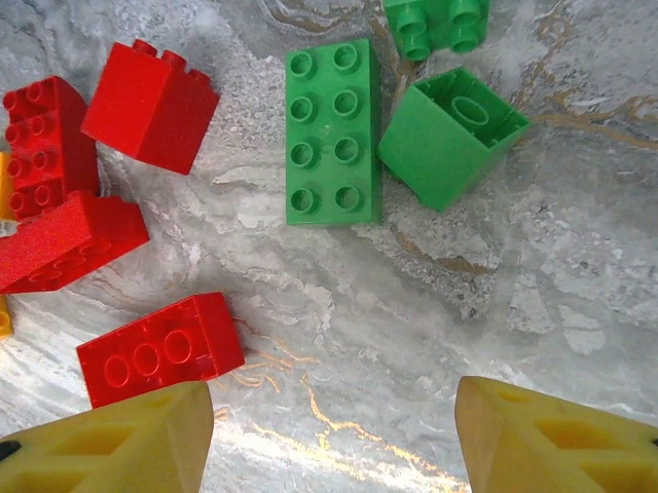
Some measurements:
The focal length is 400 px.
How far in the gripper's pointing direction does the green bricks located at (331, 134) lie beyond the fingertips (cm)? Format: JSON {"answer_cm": 7.4}
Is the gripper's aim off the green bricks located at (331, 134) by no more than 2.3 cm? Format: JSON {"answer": false}
